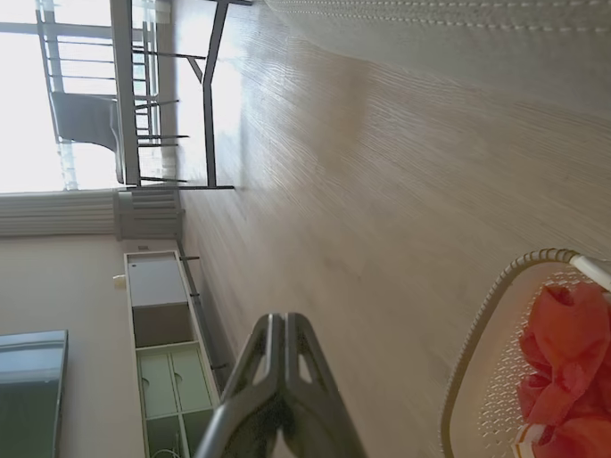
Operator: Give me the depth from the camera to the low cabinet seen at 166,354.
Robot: Approximately 2.22 m.
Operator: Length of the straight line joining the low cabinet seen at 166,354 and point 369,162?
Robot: About 1.74 m apart.
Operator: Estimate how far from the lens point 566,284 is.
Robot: 0.40 m, roughly.
